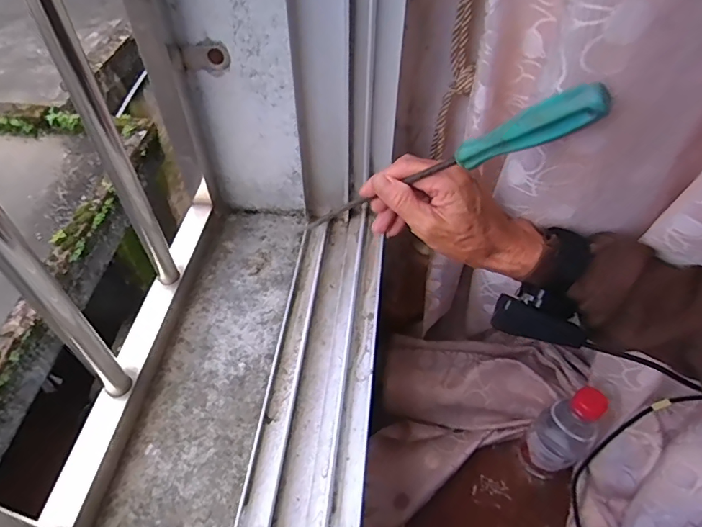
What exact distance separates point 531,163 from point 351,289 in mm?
183

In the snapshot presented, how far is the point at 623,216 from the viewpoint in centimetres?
38.5

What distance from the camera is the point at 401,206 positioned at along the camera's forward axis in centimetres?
37.1

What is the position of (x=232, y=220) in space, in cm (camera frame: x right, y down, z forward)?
(-13.7, -5.0, 53.2)

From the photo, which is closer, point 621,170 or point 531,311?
point 621,170

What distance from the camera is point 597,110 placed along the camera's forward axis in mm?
257

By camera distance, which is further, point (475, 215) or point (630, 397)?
point (630, 397)

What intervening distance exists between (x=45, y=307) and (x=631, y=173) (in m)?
0.402

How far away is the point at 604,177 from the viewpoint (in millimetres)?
345

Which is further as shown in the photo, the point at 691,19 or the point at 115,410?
the point at 115,410

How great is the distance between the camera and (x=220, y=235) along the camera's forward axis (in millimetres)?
519

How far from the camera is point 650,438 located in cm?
54.9

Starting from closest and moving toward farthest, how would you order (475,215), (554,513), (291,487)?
(291,487), (475,215), (554,513)

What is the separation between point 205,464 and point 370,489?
0.980 ft

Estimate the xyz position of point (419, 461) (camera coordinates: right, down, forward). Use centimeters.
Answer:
(8.7, 25.5, 59.8)

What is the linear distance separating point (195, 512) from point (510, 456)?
465mm

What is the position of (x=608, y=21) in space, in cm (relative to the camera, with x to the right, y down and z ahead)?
(13.2, -12.4, 24.3)

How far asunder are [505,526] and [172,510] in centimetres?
43.8

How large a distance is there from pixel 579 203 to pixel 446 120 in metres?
0.157

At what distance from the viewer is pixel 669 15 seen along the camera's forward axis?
0.236m

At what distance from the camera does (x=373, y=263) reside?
45.2cm

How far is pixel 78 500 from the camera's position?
314 millimetres

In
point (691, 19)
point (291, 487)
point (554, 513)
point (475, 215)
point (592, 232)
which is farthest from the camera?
point (554, 513)
